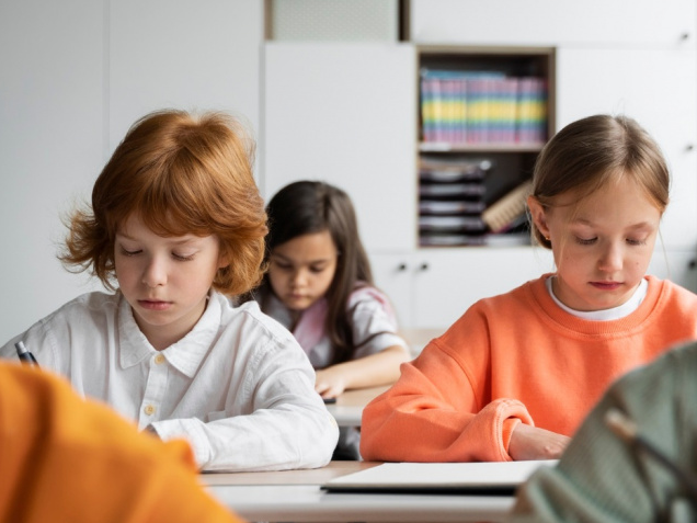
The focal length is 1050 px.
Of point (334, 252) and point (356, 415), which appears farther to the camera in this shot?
point (334, 252)

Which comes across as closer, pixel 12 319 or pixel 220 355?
pixel 220 355

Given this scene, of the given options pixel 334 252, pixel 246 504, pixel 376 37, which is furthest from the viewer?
pixel 376 37

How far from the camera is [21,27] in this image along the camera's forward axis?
14.7ft

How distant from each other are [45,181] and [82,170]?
0.53 ft

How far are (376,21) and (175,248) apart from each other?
9.62 feet

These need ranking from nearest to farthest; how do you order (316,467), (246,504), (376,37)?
(246,504) < (316,467) < (376,37)

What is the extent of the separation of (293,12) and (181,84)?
0.56m

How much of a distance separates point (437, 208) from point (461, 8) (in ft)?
2.82

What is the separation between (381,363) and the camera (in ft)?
8.85

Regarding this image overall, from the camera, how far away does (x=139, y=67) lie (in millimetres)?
4484

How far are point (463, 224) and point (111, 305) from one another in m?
2.91

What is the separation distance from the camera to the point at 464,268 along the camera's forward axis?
4516mm

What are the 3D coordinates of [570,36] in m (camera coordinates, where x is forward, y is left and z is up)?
(4.53, -0.96, 0.97)

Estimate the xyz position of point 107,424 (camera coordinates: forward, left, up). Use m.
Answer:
(0.67, 0.15, -0.10)

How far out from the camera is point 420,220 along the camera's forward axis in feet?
15.1

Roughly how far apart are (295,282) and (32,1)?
2.19m

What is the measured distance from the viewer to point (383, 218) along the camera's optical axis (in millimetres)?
4513

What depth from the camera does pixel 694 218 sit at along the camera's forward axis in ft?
15.1

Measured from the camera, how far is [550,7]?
452 centimetres

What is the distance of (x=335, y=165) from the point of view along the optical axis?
178 inches

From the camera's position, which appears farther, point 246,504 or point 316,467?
point 316,467

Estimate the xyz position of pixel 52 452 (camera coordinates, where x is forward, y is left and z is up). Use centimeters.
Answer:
(64, 18, -12)
